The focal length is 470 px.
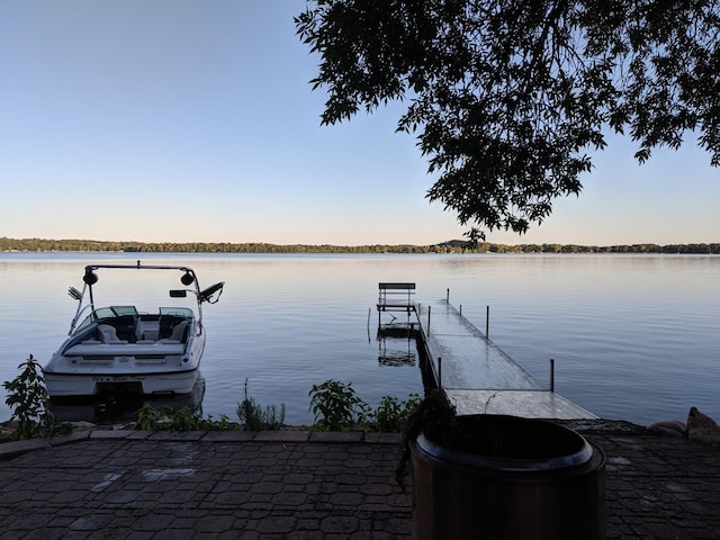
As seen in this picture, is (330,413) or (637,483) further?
(330,413)

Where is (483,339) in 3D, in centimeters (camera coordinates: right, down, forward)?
(513, 288, 1961)

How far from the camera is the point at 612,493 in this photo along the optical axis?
484 centimetres

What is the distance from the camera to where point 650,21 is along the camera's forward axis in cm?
737

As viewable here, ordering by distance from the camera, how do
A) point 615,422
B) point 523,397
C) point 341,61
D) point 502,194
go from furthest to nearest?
point 523,397
point 615,422
point 502,194
point 341,61

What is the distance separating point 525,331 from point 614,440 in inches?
850

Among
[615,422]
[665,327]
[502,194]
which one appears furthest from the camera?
[665,327]

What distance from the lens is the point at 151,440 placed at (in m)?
6.45

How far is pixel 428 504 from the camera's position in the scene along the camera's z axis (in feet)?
7.96

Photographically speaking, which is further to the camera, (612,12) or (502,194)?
(612,12)

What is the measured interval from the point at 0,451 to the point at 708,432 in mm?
9416

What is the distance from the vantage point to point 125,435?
258 inches

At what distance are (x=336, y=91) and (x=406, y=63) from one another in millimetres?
904

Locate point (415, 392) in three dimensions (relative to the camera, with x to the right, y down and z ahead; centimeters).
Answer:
(189, 414, 1597)

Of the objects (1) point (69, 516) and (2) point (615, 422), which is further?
(2) point (615, 422)

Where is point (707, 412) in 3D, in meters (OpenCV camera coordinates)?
(10.28, 4.21, 13.94)

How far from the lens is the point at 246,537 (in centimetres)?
400

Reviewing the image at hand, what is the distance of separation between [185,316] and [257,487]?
451 inches

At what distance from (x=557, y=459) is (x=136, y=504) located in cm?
414

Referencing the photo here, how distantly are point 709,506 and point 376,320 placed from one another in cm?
2817

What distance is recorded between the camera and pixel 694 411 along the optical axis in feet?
23.7

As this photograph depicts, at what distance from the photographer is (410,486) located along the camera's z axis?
4957 mm

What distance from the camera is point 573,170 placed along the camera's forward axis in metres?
6.86
